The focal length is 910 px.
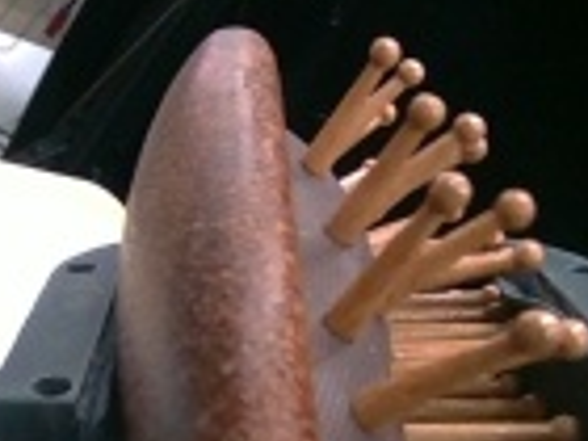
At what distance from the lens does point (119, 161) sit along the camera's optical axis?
1566 millimetres

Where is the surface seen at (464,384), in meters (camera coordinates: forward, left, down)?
(0.088, -0.016, 0.016)

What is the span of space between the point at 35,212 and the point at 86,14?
37.98 inches

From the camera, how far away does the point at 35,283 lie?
48.4cm

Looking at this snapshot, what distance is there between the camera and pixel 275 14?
1533 mm

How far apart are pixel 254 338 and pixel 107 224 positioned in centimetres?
55.5

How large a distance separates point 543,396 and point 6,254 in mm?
435

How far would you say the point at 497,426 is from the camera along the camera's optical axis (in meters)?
0.092

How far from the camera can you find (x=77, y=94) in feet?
4.979

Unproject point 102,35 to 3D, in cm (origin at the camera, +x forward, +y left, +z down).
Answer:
(148.2, 31.3, -30.0)

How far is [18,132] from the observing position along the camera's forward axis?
1.532m

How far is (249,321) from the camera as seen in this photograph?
72 millimetres

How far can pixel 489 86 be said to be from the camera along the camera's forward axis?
1.370 metres

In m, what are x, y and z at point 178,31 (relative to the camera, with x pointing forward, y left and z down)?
(1.464, 0.187, -0.301)

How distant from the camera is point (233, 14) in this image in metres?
1.500
